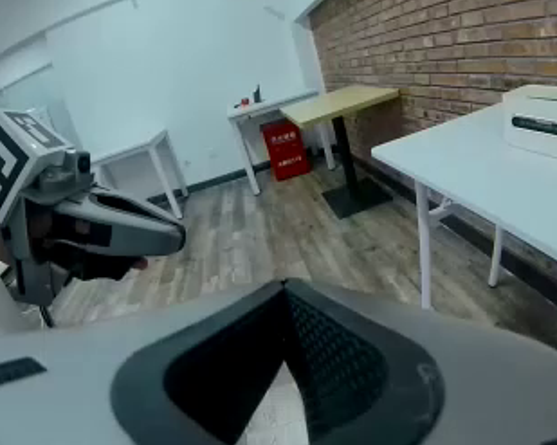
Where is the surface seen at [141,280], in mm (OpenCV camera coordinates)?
(-916, 415, 1783)

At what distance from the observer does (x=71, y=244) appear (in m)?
0.196

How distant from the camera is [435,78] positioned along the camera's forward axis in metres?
0.996

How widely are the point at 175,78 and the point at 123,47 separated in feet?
1.978

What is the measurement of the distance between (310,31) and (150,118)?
1.776 metres

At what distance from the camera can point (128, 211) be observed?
0.805 feet

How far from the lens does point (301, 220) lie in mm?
1867

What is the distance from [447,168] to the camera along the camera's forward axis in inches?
17.51

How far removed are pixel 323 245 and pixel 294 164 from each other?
1.070m

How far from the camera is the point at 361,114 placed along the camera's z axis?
74.28 inches

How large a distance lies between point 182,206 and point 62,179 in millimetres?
2557

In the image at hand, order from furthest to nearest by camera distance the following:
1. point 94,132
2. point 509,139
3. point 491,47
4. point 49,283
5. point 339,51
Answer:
point 94,132
point 339,51
point 491,47
point 509,139
point 49,283

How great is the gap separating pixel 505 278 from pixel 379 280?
56.5 cm

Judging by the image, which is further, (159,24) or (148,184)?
(148,184)

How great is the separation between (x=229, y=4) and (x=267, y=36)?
479 mm

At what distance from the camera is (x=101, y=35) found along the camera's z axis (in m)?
1.928

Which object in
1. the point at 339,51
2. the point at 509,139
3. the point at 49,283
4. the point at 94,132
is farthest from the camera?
the point at 94,132

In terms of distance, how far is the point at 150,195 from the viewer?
2731mm

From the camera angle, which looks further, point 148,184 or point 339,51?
point 148,184

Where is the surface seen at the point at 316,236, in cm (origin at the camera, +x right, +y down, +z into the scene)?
(22.9, 9.1, 167.6)

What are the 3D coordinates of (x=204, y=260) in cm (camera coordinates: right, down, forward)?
(-48.2, 25.7, 180.5)

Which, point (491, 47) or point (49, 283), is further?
point (491, 47)

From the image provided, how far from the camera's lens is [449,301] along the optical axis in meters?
1.040
